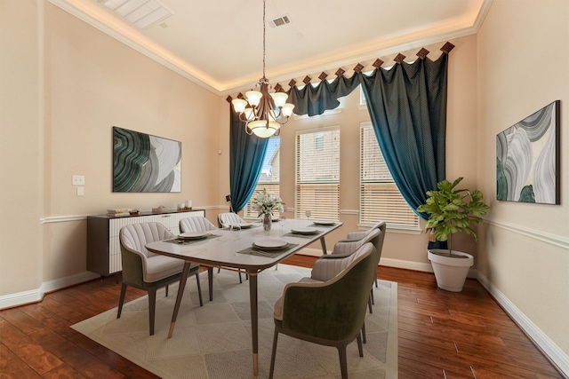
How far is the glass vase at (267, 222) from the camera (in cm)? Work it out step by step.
Edge pixels: (267, 213), (267, 231)
Physical span ≈ 20.4 cm
Span in pixels = 231 - 213 = 18 px
Focal length ≈ 240 px
Depth = focal length · physical span / span in pixels = 240 · 20.4 / 18 = 272.0 cm
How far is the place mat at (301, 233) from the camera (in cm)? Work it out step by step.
Edge pixels: (284, 234), (319, 234)
Physical span ≈ 34.8 cm
Span in pixels = 319 - 284 = 35 px
Depth = focal length · physical span / span in pixels = 240 · 34.8 / 35 = 238.6 cm
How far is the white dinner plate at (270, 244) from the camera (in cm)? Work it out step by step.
Edge pixels: (252, 244), (287, 244)
Physical span ≈ 27.7 cm
Span in pixels = 287 - 252 = 35 px
Depth = focal length · physical span / span in pixels = 240 · 27.7 / 35 = 189.9 cm
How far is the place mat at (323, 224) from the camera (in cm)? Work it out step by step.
Edge pixels: (312, 223), (336, 223)
Physical span ≈ 29.4 cm
Span in pixels = 336 - 312 = 24 px
Depth = focal length · physical span / span in pixels = 240 · 29.4 / 24 = 294.0 cm
